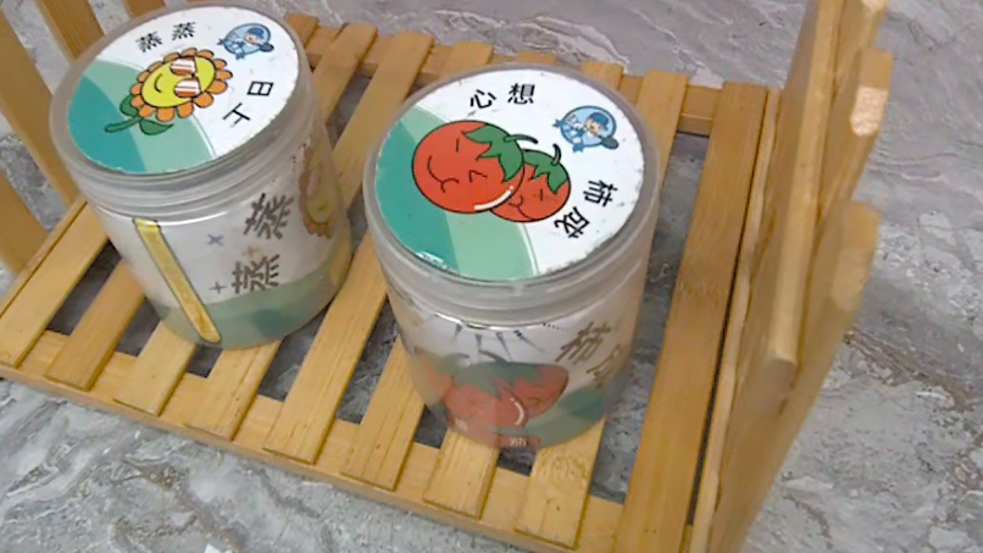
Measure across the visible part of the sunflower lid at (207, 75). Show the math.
Physical span ≈ 7.6 cm
Opposite edges: (73, 143), (292, 33)
Span in the image = √((292 − 73)² + (143 − 33)²) = 245 px
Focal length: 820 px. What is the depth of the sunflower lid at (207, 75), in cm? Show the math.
Distance = focal length × physical span / span in the image = 820 × 7.6 / 245 = 25.4 cm
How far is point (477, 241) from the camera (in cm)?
21.7
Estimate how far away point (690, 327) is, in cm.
29.8
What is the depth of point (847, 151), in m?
0.15
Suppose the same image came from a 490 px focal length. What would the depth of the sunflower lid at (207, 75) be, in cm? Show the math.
Distance = focal length × physical span / span in the image = 490 × 7.6 / 245 = 15.2 cm
